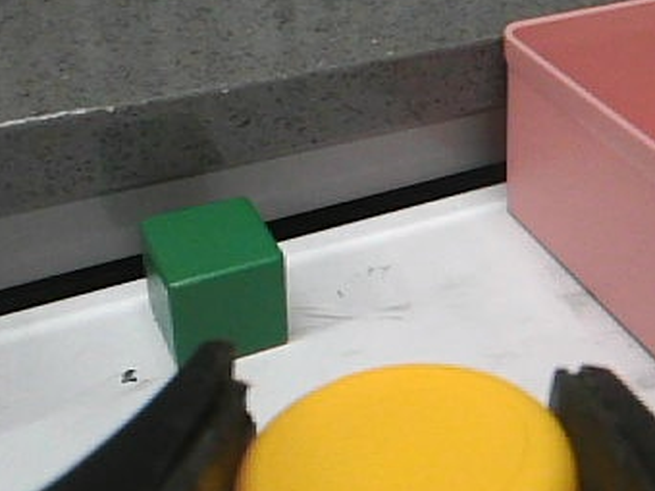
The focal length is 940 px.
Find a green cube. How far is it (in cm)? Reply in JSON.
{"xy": [214, 266], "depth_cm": 38.1}
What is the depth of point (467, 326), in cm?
43.0
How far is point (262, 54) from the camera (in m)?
0.433
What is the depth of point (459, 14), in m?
0.481
